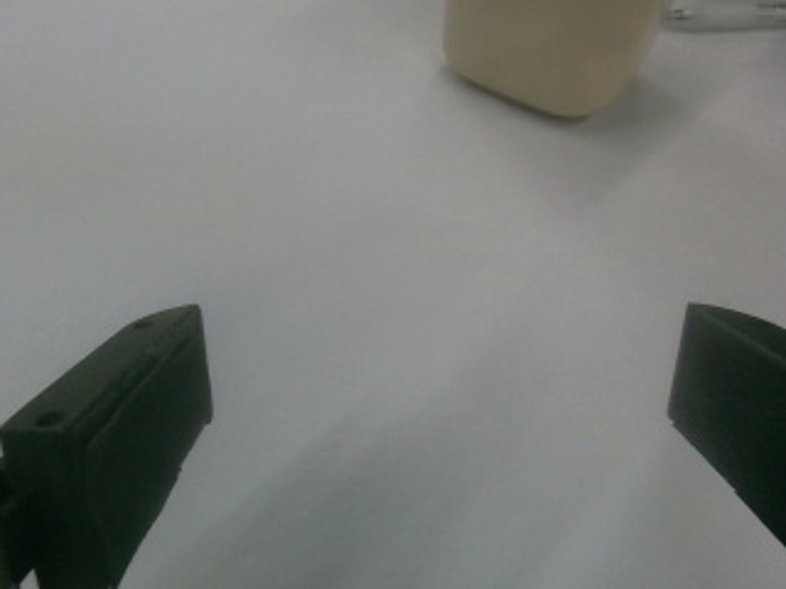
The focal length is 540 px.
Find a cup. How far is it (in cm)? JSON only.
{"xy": [553, 47], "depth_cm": 20.2}
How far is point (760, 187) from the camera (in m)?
0.21
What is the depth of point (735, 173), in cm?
21.7
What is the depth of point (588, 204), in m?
0.20
